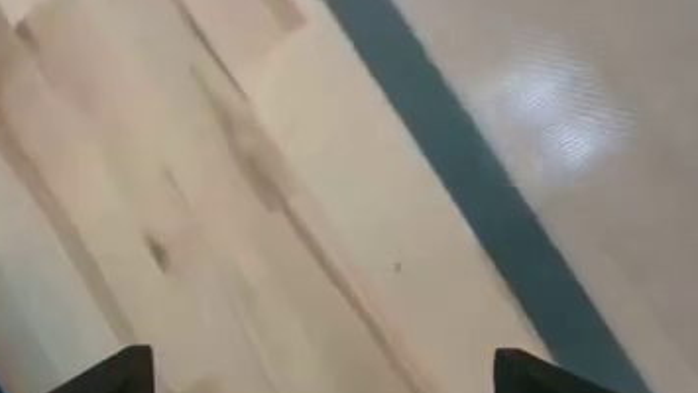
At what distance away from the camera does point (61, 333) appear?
330 millimetres

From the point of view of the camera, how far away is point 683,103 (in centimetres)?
26.7

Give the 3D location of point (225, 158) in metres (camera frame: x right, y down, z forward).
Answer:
(-0.061, -0.019, 0.311)

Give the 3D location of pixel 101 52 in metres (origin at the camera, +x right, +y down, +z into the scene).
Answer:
(-0.130, -0.076, 0.329)

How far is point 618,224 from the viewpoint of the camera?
270 mm

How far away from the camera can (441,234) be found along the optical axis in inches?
11.25

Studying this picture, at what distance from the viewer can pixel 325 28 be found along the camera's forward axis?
302 mm

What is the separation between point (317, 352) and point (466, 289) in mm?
75

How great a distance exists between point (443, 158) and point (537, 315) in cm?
7.8

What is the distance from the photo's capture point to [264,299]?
0.996 feet

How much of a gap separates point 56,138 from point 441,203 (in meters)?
0.208

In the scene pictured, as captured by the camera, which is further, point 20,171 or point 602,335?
point 20,171

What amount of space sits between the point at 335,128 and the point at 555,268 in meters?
0.113

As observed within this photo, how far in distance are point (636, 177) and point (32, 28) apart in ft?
1.008

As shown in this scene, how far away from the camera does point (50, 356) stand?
33.2 cm

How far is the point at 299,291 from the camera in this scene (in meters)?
0.300

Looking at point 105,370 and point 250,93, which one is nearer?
point 105,370

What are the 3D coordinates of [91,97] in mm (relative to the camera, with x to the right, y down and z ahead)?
(-137, -53, 330)

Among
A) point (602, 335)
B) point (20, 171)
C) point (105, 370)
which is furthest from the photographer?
point (20, 171)

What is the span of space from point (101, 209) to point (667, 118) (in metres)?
0.263

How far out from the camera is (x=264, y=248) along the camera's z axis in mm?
305

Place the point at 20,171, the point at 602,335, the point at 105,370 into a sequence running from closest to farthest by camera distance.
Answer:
the point at 105,370 → the point at 602,335 → the point at 20,171
